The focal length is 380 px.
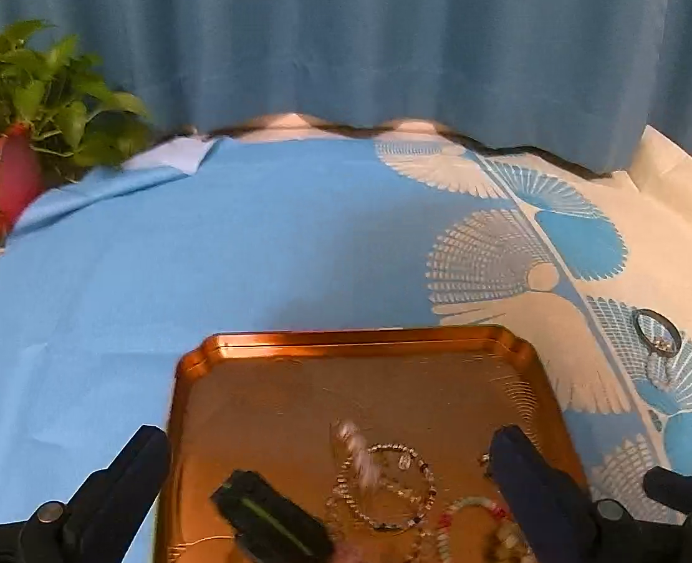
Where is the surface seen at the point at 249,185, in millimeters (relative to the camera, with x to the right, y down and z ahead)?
(-113, -114, 434)

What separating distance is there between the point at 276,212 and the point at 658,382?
403 millimetres

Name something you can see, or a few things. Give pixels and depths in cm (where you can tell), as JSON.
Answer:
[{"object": "pale beaded bracelet", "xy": [477, 543]}, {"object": "copper tray", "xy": [271, 350], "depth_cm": 25.5}, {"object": "metal ring bracelet", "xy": [658, 331]}, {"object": "blue curtain", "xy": [333, 19], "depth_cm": 44.0}]

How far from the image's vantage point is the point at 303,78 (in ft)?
1.684

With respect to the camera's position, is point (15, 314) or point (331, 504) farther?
point (15, 314)

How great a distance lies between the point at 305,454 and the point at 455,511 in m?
0.093

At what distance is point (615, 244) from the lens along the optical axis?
391mm

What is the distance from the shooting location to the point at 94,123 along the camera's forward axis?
0.414 m

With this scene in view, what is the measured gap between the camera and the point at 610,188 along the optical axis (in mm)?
522

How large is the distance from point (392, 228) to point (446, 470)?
241 mm

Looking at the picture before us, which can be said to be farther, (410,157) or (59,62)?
(410,157)

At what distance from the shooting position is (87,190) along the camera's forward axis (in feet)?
1.296

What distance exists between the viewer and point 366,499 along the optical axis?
7.23 inches

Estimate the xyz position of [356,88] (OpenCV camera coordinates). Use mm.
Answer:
(17, -272, 495)

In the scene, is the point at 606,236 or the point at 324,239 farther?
the point at 606,236

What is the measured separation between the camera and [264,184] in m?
0.436

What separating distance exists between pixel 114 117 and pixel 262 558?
0.549m

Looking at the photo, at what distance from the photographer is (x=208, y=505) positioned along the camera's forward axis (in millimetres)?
176
